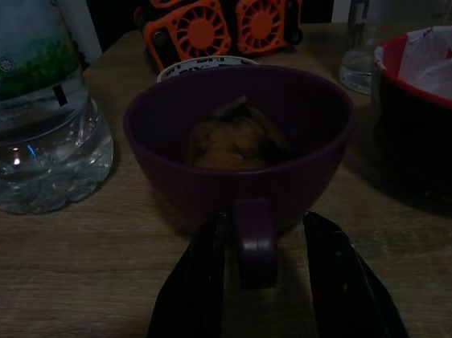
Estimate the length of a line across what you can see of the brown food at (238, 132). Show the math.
True size: about 4.6 cm
Edges: (192, 132), (280, 132)
Size in pixels = 280 - 192 = 88 px
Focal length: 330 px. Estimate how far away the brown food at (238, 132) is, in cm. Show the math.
Distance = focal length * true size / size in pixels = 330 * 4.6 / 88 = 17.2 cm
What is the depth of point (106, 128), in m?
0.206
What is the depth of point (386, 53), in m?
0.178
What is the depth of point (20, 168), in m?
0.161
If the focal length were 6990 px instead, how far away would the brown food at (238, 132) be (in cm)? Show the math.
Distance = focal length * true size / size in pixels = 6990 * 4.6 / 88 = 365.4 cm
